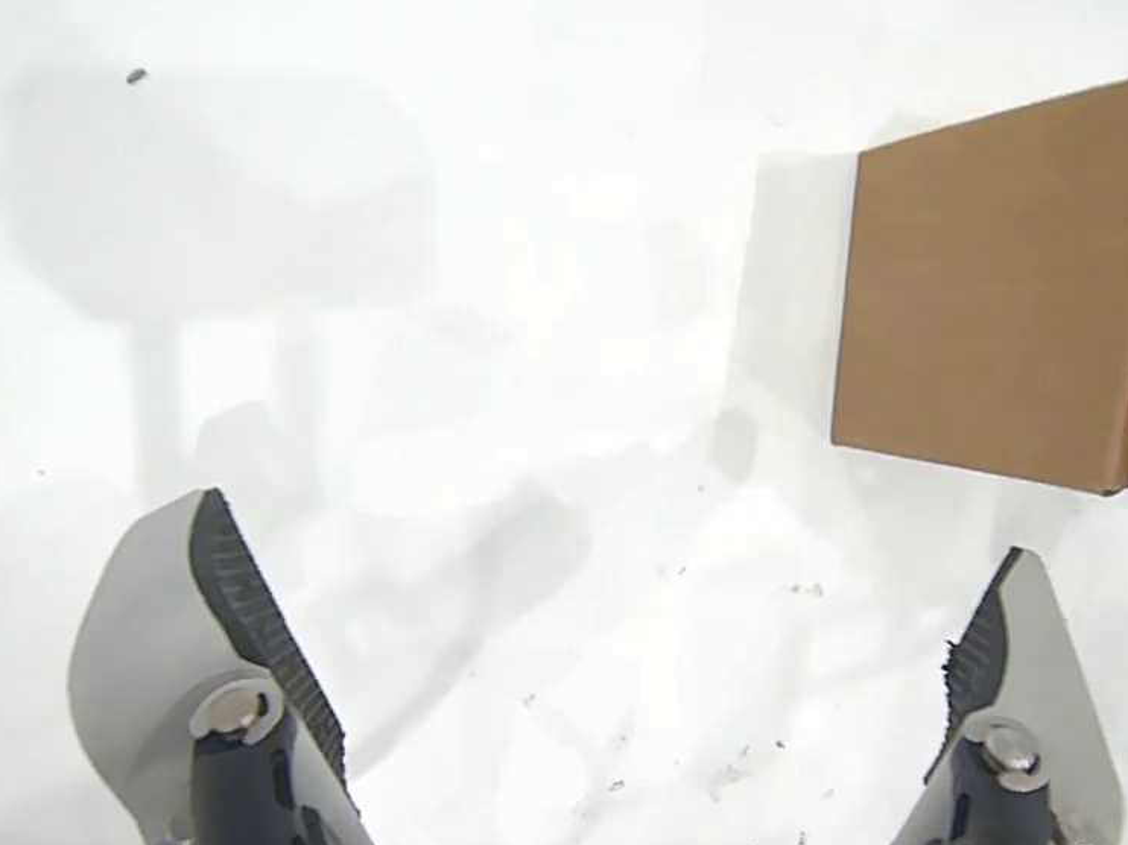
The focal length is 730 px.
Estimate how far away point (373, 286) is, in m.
0.146
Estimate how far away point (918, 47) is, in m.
0.195
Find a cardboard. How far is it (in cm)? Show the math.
Position in the image: (1105, 289)
Endpoints: (1121, 84), (1121, 487)
Span in the image = 487 - 84 = 403 px
Real span: about 7.8 cm
Distance = focal length * real span / span in the image = 730 * 7.8 / 403 = 14.1 cm
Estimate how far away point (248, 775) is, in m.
0.071
